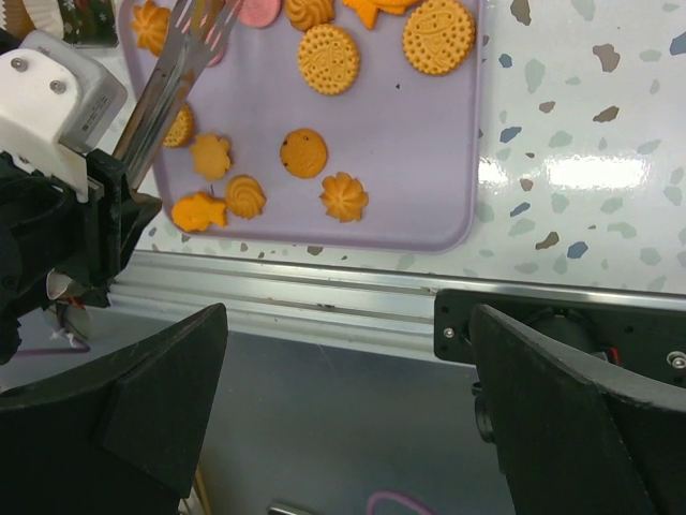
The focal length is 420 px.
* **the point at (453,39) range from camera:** 28 cm
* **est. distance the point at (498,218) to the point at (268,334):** 27 cm
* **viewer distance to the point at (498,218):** 33 cm
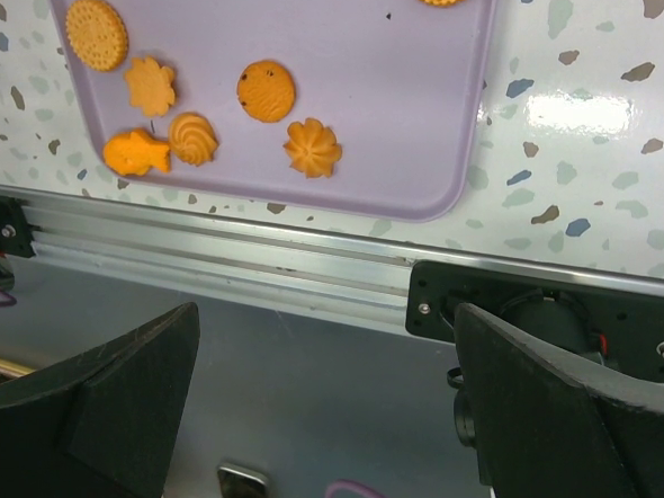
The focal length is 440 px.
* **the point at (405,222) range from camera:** 32 cm
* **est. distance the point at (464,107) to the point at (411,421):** 30 cm
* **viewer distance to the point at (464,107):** 28 cm
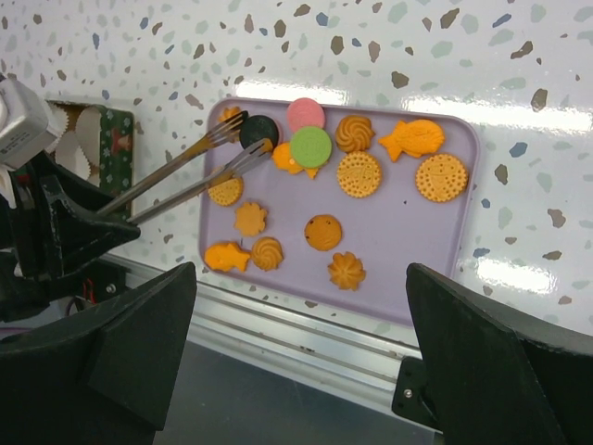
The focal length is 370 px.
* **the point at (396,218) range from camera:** 38 cm
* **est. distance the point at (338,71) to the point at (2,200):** 32 cm
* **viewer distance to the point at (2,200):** 25 cm
